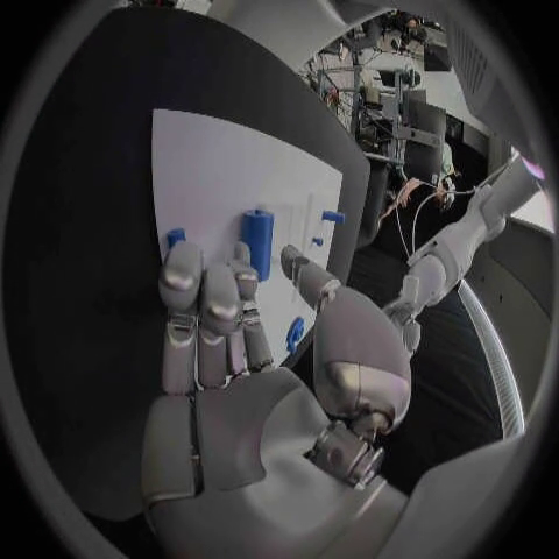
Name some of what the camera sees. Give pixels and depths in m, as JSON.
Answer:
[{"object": "cylinder", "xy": [255, 243], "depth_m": 0.147}]

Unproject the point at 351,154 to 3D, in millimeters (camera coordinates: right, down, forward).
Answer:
(200, -263, 334)

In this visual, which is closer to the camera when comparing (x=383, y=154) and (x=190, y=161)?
(x=190, y=161)

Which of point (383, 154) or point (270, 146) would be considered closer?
point (270, 146)

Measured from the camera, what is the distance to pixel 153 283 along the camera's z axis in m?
0.109

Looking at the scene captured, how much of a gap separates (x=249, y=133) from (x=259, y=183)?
1.75 inches

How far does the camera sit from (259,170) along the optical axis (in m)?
0.151

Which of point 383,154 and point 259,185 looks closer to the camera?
point 259,185

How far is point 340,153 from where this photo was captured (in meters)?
0.285

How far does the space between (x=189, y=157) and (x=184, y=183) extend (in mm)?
17

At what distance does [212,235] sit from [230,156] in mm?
61

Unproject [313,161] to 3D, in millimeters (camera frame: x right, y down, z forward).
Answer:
(62, -150, 218)

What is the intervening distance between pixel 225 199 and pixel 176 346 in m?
0.109

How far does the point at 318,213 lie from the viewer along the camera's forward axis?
0.914 ft

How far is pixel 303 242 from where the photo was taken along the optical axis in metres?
0.264

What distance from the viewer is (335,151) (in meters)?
0.269

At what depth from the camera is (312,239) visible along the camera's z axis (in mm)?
281

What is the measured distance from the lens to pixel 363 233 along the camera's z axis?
133.9 centimetres
